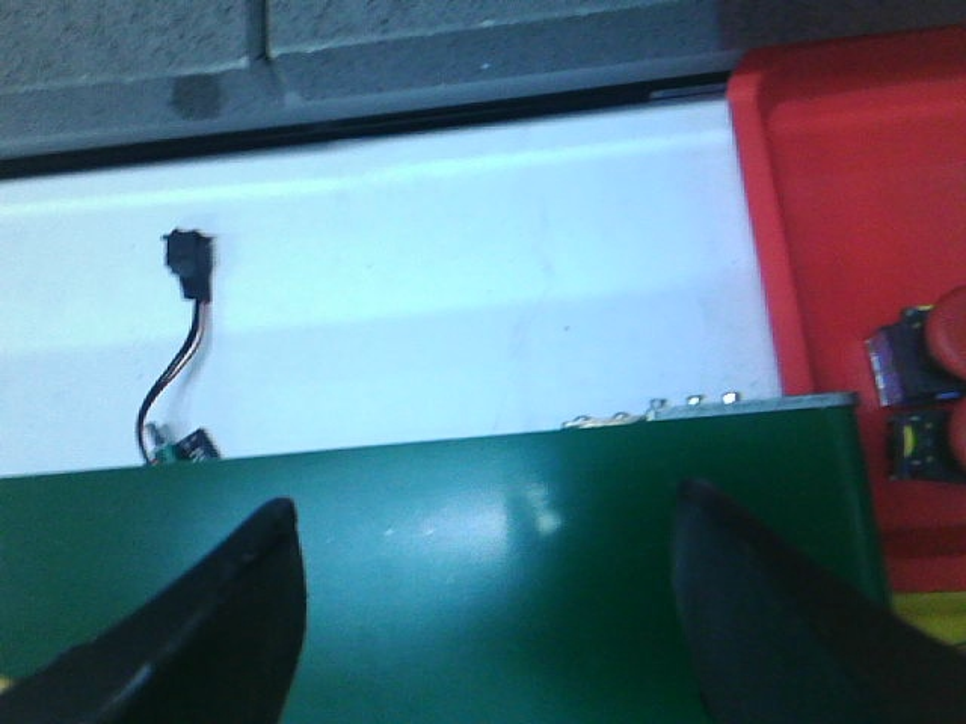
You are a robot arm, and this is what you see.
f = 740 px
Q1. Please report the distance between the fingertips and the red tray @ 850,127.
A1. The red tray @ 850,127 is 340 mm away.

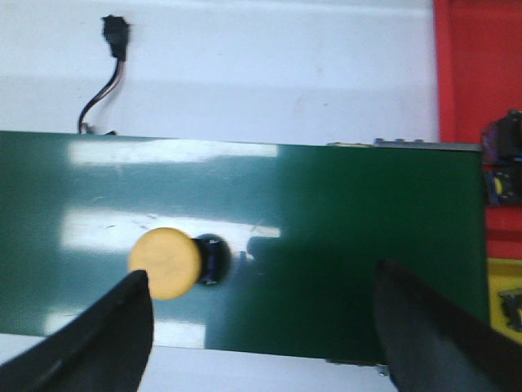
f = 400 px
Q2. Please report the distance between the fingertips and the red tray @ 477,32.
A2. The red tray @ 477,32 is 368 mm away.

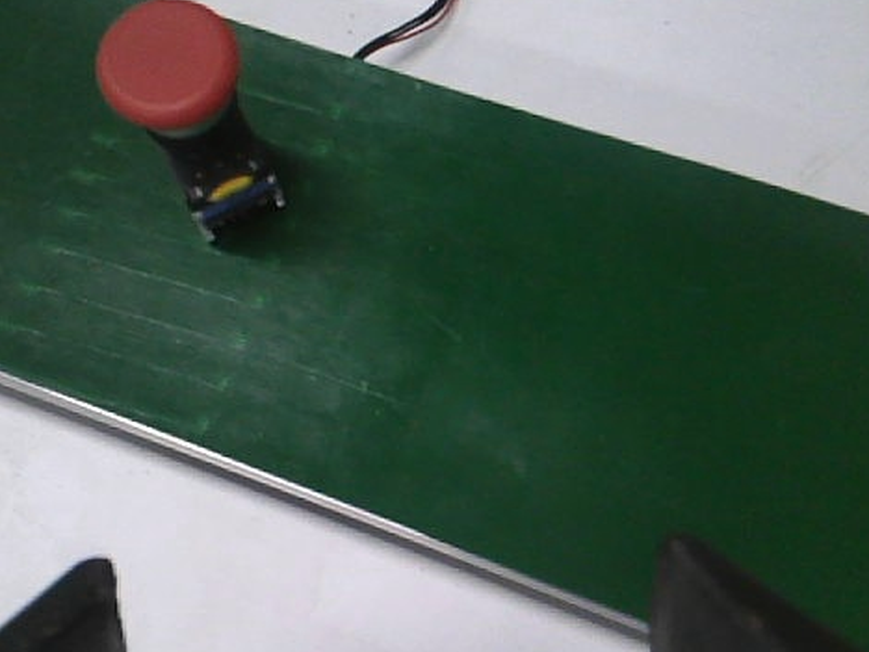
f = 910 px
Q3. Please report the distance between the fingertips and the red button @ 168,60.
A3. The red button @ 168,60 is 165 mm away.

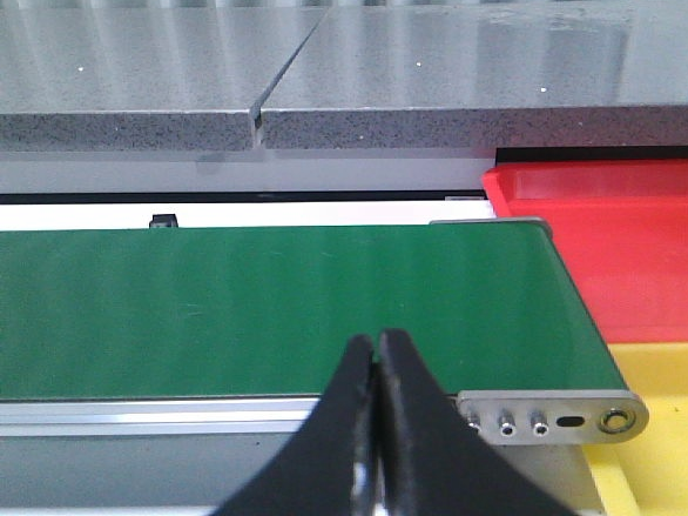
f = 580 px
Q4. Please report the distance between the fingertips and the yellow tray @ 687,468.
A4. The yellow tray @ 687,468 is 253 mm away.

